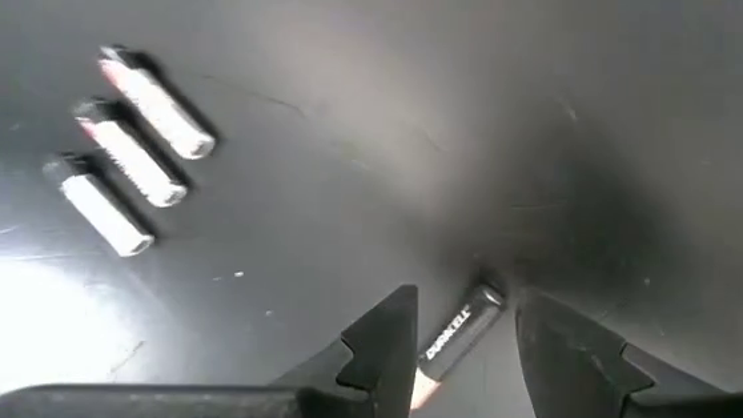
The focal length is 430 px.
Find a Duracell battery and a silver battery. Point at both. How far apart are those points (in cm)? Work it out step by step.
Duracell battery: pixel (481, 310), depth ≈ 13.1 cm
Silver battery: pixel (164, 191), depth ≈ 15.0 cm
Gap in the image plane ≈ 11.5 cm
Depth gap = 15.0 - 13.1 = 1.9 cm
Straight-line distance = √(gap in the image plane² + depth gap²) = √(11.5² + 1.9²) = 11.7 cm
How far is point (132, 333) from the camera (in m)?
0.176
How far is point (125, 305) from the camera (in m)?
0.174
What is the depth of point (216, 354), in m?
0.165
